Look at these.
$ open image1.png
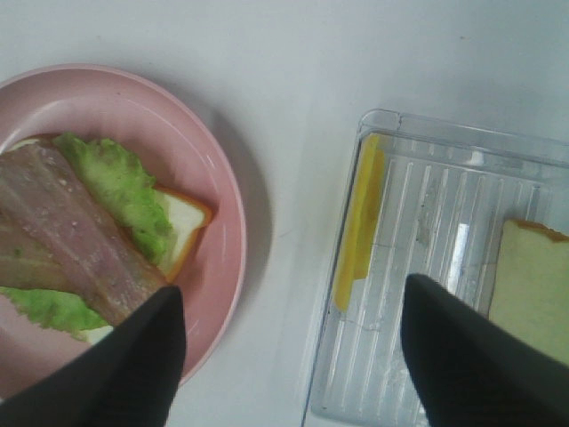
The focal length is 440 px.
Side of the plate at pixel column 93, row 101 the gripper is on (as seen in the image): right
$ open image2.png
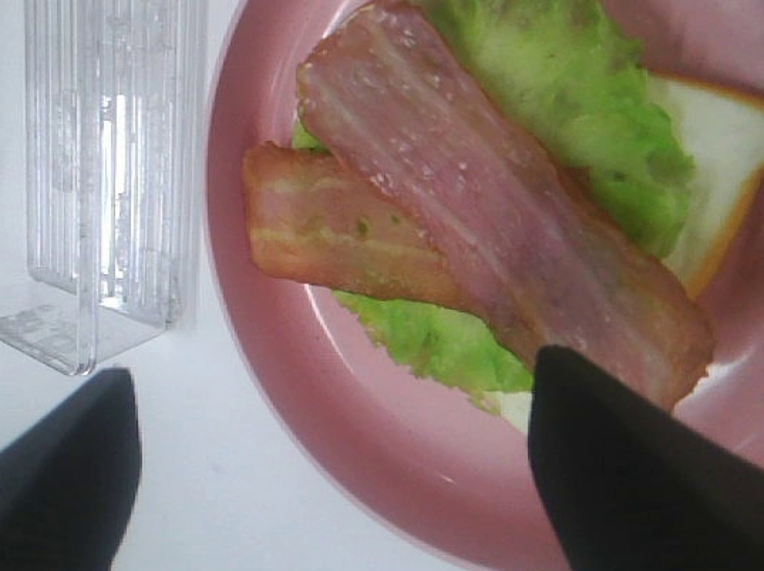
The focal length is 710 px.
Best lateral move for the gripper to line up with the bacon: right.
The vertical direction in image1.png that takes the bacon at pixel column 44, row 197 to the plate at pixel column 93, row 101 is up.
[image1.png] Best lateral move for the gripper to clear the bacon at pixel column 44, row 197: right.
